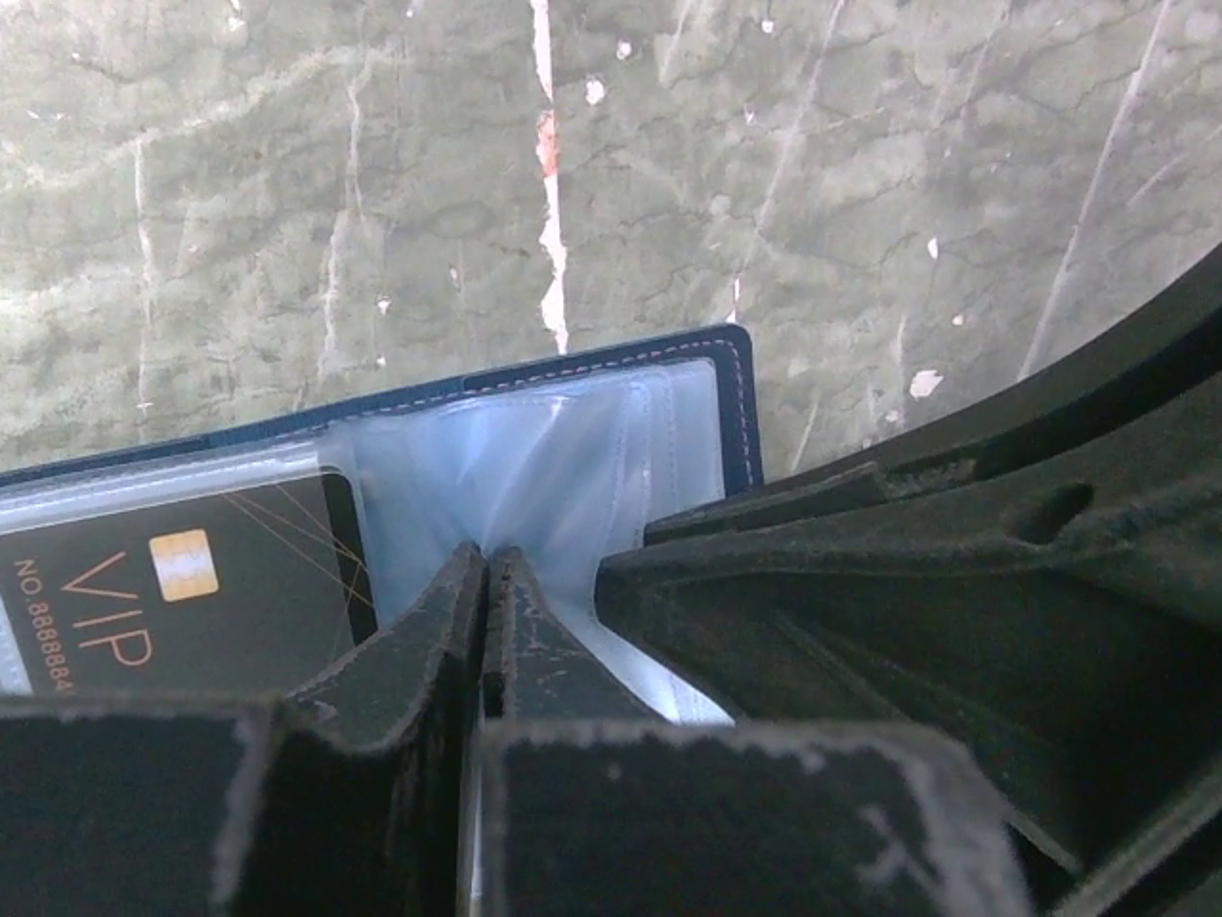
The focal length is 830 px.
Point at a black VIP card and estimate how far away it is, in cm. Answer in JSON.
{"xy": [199, 593], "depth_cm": 13.3}
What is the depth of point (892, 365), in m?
0.18
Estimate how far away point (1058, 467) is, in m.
0.09
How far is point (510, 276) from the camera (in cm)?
14.6
